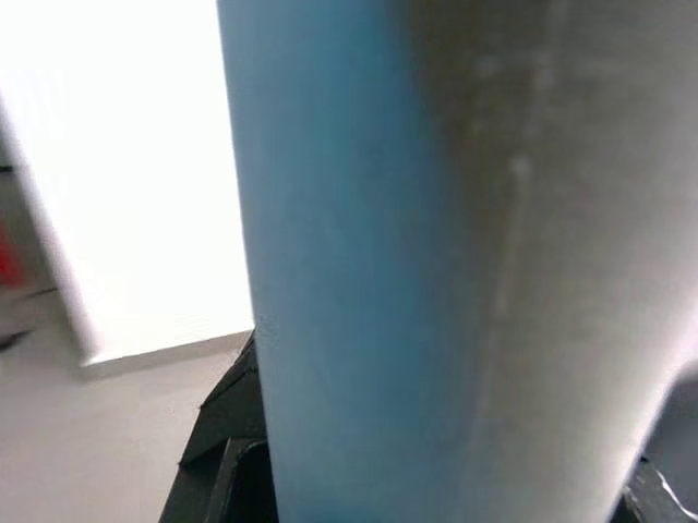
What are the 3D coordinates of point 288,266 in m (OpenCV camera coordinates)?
(-0.007, 0.001, 0.049)

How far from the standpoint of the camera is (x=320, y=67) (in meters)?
0.04

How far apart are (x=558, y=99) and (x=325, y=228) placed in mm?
26

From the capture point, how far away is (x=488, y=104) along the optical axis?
0.138ft

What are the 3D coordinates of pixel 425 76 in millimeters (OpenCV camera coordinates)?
(7, -17, 41)

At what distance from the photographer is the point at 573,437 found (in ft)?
0.17

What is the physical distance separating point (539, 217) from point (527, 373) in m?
0.02

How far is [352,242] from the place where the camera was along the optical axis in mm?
46

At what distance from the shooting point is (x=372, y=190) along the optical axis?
4.5cm

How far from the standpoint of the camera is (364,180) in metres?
0.04

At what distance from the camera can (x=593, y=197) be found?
44 mm

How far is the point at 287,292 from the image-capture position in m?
0.05

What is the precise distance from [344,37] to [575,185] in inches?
1.05

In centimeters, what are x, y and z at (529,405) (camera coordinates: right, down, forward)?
(2.0, 1.7, 5.1)

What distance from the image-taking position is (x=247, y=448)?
0.213ft

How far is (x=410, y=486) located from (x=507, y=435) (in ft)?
0.05

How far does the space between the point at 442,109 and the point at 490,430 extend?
0.121ft

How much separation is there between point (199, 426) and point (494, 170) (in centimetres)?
6.0
